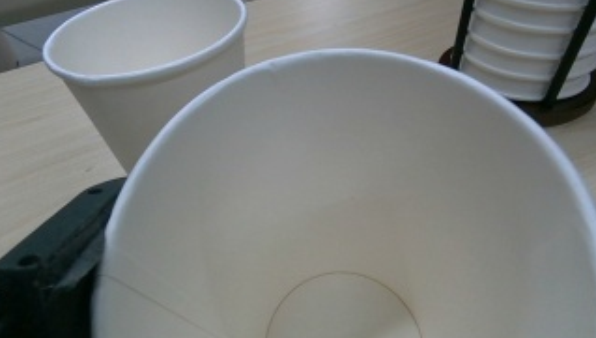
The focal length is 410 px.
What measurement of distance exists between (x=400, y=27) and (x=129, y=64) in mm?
280

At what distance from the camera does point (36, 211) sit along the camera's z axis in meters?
0.246

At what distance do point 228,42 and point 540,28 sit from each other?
18.6 cm

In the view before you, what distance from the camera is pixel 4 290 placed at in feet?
0.191

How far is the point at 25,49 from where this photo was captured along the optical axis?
153.2 cm

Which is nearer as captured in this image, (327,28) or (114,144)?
(114,144)

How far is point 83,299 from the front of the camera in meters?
0.065

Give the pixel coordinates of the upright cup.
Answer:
(150, 60)

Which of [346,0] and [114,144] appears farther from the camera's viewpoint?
[346,0]

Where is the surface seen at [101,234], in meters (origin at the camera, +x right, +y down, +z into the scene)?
(-0.036, 0.012, 0.073)

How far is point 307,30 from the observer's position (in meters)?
0.404

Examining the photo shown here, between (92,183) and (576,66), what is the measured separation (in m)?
0.315

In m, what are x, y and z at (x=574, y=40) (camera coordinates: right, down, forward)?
(0.156, -0.073, 0.232)

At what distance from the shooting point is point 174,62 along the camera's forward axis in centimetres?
14.4

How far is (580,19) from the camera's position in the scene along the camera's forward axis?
226 mm

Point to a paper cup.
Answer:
(355, 249)

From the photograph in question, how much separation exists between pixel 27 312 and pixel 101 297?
0.011 m

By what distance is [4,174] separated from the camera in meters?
0.273

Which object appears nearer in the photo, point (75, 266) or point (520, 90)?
point (75, 266)
